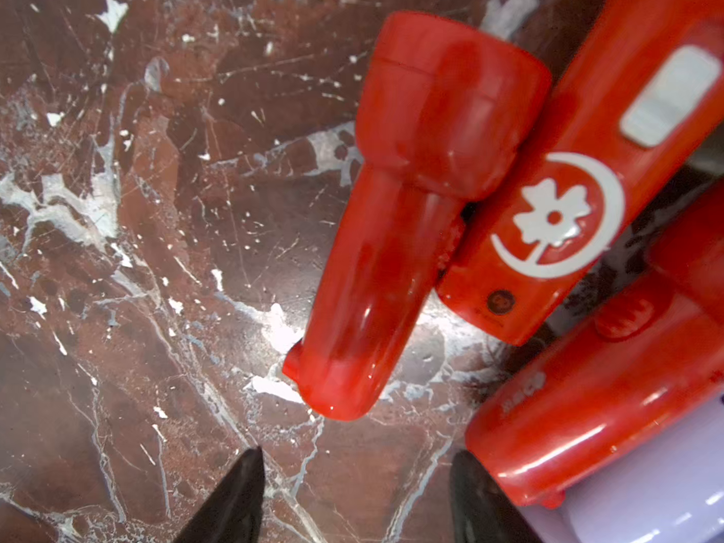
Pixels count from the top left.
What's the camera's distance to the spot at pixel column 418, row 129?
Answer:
83mm
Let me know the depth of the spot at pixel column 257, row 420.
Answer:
181mm
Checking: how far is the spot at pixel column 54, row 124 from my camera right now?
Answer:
141mm
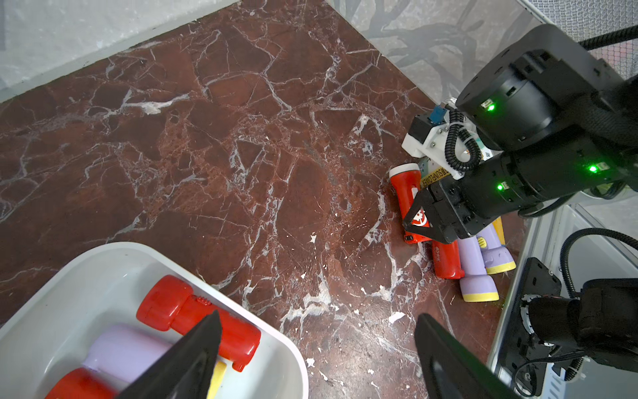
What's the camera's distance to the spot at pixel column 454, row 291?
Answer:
360mm
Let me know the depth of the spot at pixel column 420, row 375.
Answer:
304mm
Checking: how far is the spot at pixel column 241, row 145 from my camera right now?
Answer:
343mm
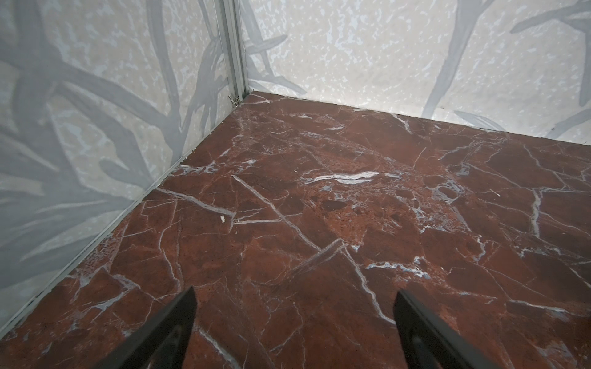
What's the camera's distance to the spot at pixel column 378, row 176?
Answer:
268mm
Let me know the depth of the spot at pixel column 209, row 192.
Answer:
244mm
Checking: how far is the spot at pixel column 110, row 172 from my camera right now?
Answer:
258mm
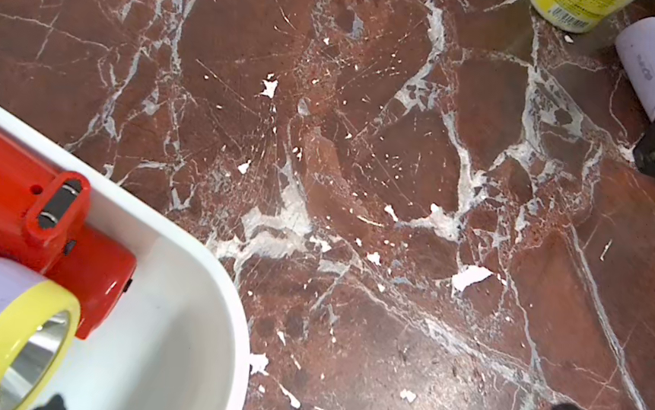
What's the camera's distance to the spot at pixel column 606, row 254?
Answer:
351mm
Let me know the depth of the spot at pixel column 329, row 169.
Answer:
301mm
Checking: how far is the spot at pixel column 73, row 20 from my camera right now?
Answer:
271mm
